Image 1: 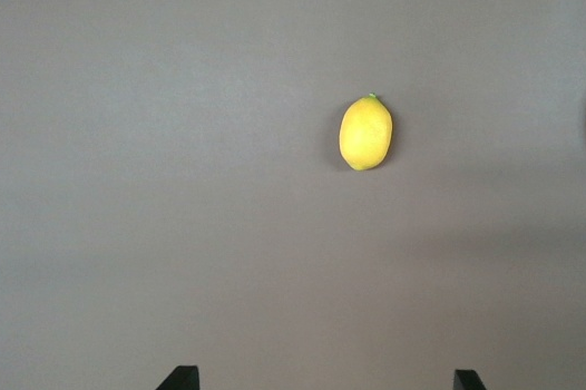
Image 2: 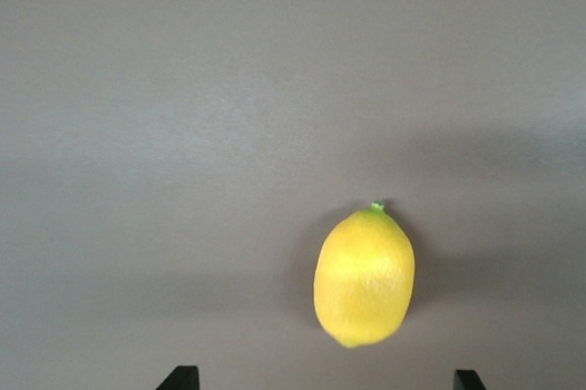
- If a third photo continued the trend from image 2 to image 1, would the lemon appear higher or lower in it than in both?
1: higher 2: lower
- 1
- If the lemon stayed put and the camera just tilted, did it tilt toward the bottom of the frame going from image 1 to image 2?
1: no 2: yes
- 1
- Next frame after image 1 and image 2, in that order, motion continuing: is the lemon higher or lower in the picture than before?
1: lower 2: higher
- 1
